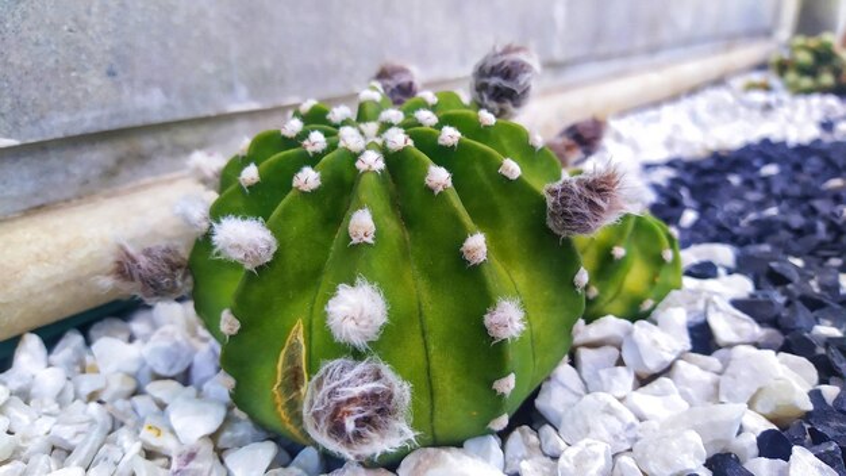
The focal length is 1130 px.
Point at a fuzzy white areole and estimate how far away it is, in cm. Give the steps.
Position in the image: (243, 241)
Edges: (212, 229), (275, 252)
Size in pixels = √((275 - 212)² + (252 - 229)²) = 67 px
True size ≈ 1.9 cm
Depth = focal length × true size / size in pixels = 1130 × 1.9 / 67 = 32.0 cm
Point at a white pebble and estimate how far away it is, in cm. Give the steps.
Position in the image: (708, 423)
Edges: (661, 425), (739, 423)
Size in pixels = √((739 - 661)² + (425 - 423)²) = 78 px
True size ≈ 2.6 cm
Depth = focal length × true size / size in pixels = 1130 × 2.6 / 78 = 37.7 cm
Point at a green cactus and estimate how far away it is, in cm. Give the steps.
Position in the image: (400, 268)
Edges: (222, 349), (611, 175)
Size in pixels = √((611 - 222)² + (349 - 175)²) = 426 px
True size ≈ 12.9 cm
Depth = focal length × true size / size in pixels = 1130 × 12.9 / 426 = 34.2 cm
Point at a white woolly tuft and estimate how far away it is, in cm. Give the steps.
Position in the image: (358, 409)
Edges: (306, 391), (414, 432)
Size in pixels = √((414 - 306)² + (432 - 391)²) = 116 px
True size ≈ 3.2 cm
Depth = focal length × true size / size in pixels = 1130 × 3.2 / 116 = 31.2 cm
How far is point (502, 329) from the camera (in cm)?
33.0
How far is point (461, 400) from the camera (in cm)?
34.4
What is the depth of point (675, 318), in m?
0.432
